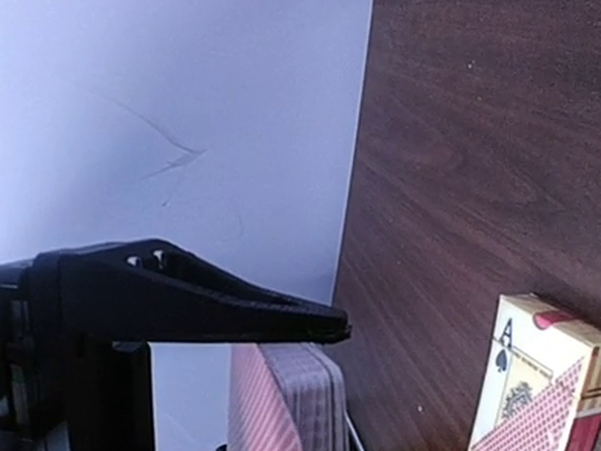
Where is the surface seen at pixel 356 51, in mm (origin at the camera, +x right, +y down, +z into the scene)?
(55, -170, 491)

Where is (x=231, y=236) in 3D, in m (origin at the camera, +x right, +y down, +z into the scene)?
(-0.073, 0.011, 0.554)

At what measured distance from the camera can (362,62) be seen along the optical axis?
0.495 metres

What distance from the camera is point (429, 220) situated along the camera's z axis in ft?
1.137

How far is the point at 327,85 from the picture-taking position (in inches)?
19.69

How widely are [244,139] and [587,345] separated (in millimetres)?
397

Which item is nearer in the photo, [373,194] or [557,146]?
[557,146]

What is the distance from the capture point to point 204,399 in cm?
62.9

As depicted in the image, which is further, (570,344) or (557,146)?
(557,146)

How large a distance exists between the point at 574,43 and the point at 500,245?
0.373ft

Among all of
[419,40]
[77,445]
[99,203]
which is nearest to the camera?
[77,445]

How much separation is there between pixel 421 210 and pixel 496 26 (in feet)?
0.457

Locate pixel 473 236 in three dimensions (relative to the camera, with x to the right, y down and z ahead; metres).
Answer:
(0.101, 0.005, 0.295)

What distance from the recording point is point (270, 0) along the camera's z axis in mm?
464

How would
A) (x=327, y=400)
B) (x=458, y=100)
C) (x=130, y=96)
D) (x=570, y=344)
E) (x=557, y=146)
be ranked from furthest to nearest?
(x=130, y=96) > (x=458, y=100) > (x=557, y=146) > (x=570, y=344) > (x=327, y=400)

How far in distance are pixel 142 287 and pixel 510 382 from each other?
0.575 feet

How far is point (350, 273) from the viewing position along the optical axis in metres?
0.492

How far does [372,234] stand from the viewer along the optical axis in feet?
1.456

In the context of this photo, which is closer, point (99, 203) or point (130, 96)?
point (130, 96)

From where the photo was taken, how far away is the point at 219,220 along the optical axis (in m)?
0.545

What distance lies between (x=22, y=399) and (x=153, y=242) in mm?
69

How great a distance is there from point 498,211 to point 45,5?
1.397ft

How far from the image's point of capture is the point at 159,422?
0.628 m
